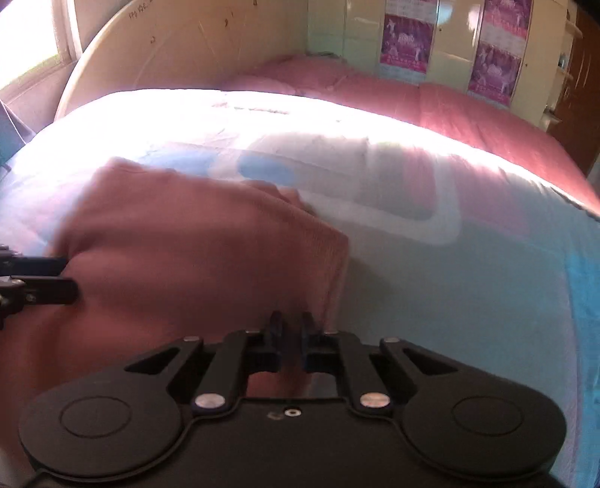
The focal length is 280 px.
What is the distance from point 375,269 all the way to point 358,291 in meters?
0.03

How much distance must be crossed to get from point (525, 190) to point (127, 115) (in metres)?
0.64

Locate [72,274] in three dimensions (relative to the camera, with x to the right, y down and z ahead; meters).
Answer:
(-0.148, 0.012, 0.141)

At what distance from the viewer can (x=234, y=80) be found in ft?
3.67

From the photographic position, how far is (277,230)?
174 millimetres

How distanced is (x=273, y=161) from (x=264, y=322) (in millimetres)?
191

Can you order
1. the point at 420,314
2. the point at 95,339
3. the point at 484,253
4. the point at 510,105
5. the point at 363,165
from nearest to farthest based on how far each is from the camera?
the point at 95,339
the point at 420,314
the point at 484,253
the point at 363,165
the point at 510,105

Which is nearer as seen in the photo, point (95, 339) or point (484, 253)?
point (95, 339)

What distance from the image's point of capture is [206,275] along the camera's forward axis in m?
0.15

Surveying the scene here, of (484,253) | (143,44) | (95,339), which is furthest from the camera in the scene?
(143,44)

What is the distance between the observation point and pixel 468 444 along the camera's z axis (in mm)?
39

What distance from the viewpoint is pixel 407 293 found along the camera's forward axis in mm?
190

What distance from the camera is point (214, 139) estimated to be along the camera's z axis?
312 millimetres

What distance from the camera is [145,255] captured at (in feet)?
0.51

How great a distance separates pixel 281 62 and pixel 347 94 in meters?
0.58

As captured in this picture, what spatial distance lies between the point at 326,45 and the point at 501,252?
93.55 inches

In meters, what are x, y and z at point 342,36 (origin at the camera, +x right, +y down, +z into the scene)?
(0.372, -1.785, 1.728)

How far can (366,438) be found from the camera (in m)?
0.05

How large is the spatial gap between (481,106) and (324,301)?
172.9 cm

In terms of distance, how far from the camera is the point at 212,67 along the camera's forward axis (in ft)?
3.31

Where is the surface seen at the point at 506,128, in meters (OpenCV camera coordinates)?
(1.055, -0.647, 1.004)

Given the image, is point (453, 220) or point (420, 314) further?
point (453, 220)

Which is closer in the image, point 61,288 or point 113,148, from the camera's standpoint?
point 61,288
